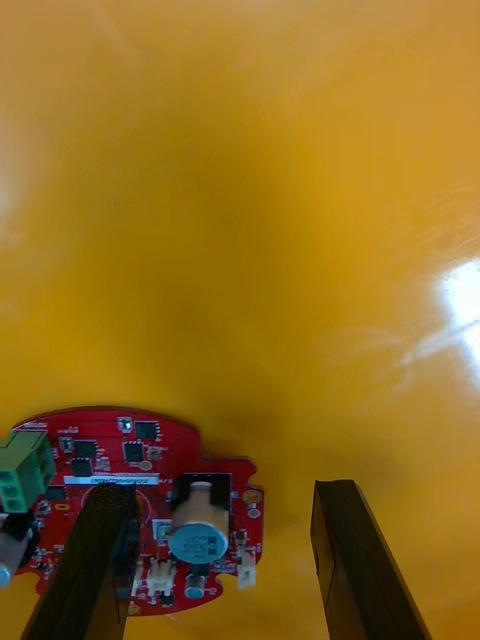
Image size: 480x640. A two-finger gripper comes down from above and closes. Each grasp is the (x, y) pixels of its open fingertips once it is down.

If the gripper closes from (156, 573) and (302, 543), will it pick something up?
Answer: No

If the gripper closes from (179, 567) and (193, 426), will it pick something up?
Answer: Yes

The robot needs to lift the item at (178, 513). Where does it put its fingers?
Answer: [[112, 490], [288, 507]]

